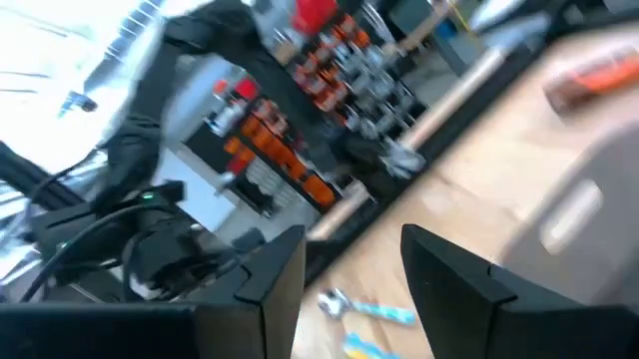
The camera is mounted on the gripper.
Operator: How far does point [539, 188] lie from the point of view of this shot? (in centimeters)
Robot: I'd say 33.8 centimeters.
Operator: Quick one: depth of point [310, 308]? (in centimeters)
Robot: The depth is 51.1 centimeters.
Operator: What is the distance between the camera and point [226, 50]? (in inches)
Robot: It's about 18.4 inches away.
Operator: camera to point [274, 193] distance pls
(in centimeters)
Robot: Maybe 269.6 centimeters.
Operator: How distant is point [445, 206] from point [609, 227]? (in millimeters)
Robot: Approximately 213 millimeters.
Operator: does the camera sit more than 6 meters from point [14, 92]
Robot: no
